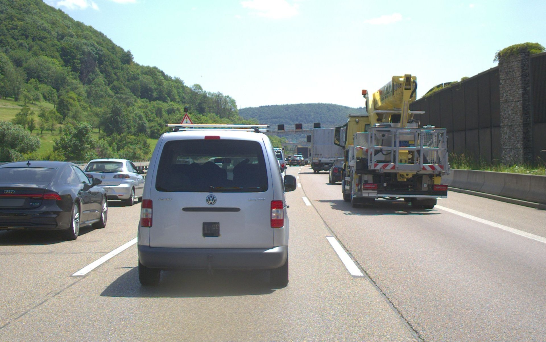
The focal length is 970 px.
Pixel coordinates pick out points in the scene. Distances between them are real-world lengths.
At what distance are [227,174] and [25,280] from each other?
2.93 m

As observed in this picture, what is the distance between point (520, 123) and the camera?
42.3 meters

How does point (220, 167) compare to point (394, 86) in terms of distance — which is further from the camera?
point (394, 86)

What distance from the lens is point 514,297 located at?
10.5 metres

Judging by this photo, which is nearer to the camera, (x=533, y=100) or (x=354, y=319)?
(x=354, y=319)

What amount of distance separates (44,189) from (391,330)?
9.11 meters

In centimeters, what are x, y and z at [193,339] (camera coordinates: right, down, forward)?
(-65, 142, 815)

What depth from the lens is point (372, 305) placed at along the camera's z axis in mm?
10035

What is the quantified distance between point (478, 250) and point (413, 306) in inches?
246

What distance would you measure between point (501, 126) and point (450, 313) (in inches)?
1497

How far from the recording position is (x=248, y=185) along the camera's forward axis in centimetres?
1050

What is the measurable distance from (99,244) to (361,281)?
6161 millimetres

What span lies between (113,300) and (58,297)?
61cm

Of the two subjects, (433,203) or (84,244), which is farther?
(433,203)

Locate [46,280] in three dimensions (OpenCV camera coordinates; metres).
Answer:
(-2.77, 1.38, 12.02)

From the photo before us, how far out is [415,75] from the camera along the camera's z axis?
86.2 ft

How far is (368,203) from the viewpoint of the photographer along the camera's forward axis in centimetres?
2824

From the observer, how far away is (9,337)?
8219 millimetres

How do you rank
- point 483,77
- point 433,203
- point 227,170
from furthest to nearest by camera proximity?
point 483,77, point 433,203, point 227,170

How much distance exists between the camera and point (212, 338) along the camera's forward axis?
321 inches

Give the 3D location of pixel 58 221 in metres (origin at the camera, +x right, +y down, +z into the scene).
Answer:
(-3.59, 0.90, 16.43)

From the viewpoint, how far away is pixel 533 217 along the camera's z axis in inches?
968

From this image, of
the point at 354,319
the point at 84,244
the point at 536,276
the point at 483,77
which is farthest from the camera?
the point at 483,77
